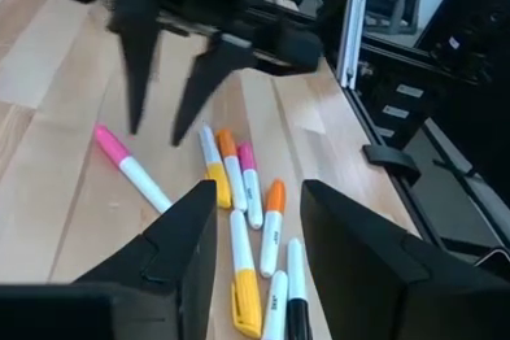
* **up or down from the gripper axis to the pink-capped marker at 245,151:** down
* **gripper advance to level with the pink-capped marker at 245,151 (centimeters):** 22
